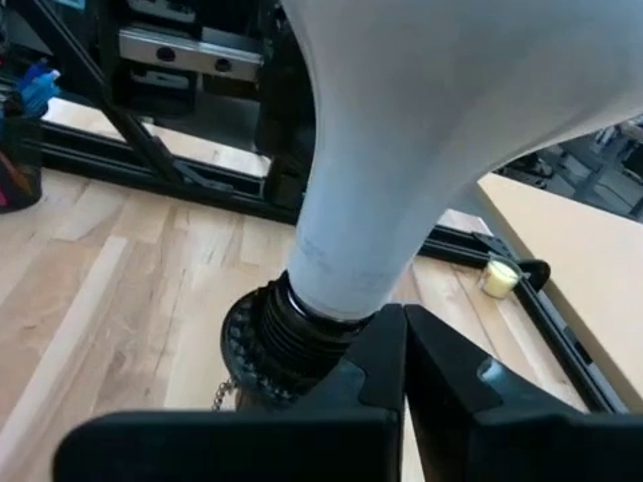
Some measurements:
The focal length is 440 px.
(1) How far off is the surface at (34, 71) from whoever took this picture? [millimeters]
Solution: Around 393 mm
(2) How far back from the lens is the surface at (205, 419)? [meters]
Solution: Around 0.035 m
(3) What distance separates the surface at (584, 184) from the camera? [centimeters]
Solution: Around 306.0 cm
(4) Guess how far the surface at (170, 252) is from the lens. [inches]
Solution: Around 17.7 in
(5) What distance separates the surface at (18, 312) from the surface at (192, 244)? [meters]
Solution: Around 0.164 m
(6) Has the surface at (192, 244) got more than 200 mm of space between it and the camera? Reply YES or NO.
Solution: YES
